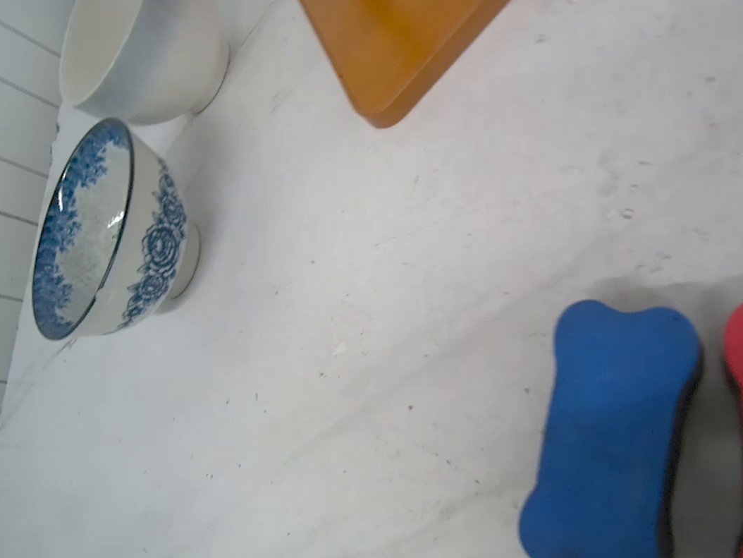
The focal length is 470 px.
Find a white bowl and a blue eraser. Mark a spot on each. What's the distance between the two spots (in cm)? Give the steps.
White bowl: pixel (144, 52), depth ≈ 26.4 cm
Blue eraser: pixel (595, 525), depth ≈ 12.5 cm
Difference in the image plane ≈ 28.2 cm
Depth difference = 26.4 - 12.5 = 13.9 cm
Straight-line distance = sqrt(difference in the image plane^2 + depth difference^2) = sqrt(28.2^2 + 13.9^2) = 31.4 cm
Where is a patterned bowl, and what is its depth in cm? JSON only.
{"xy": [115, 261], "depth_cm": 23.3}
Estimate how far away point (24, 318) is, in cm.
47.8
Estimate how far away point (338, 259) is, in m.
0.23
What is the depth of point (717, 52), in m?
0.15
